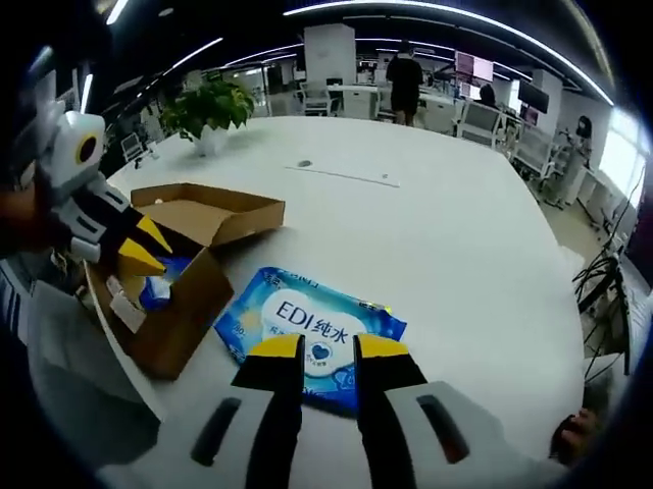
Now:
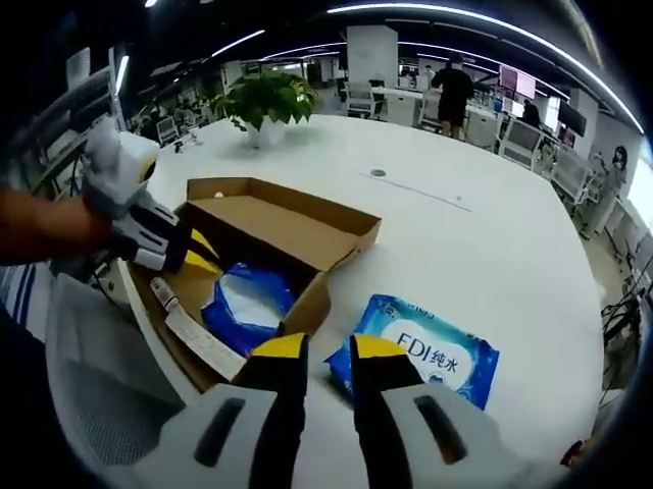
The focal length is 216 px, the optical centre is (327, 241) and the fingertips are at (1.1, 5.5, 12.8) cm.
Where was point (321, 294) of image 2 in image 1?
[212, 271]
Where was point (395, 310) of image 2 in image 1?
[281, 281]
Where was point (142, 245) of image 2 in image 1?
[75, 232]
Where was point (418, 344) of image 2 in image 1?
[300, 313]
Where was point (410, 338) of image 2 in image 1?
[292, 307]
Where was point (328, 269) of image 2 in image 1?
[209, 244]
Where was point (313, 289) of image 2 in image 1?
[198, 262]
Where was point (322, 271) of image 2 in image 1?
[205, 247]
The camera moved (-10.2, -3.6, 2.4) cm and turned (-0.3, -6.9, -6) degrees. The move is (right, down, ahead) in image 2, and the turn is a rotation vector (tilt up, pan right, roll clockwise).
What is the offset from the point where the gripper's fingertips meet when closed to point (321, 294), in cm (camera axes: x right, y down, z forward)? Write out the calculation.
In image 1: (212, 271)
Lens distortion: too large to triangulate
Depth: about 21.0 cm
Right of the camera: about -0.5 cm
Down from the camera: about 5.4 cm
From the fingertips = (right, down, depth) - fingertips = (-0.5, 5.4, 21.0) - (1.1, 5.5, 12.8) = (-1.6, -0.1, 8.2) cm
Is that point where the fingertips would close? no
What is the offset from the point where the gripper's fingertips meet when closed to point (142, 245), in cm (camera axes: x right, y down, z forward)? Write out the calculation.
In image 1: (75, 232)
Lens distortion: too large to triangulate
Depth: about 14.6 cm
Right of the camera: about -17.2 cm
Down from the camera: about 0.4 cm
From the fingertips = (right, down, depth) - fingertips = (-17.2, 0.4, 14.6) - (1.1, 5.5, 12.8) = (-18.3, -5.1, 1.8) cm
Is that point where the fingertips would close? no
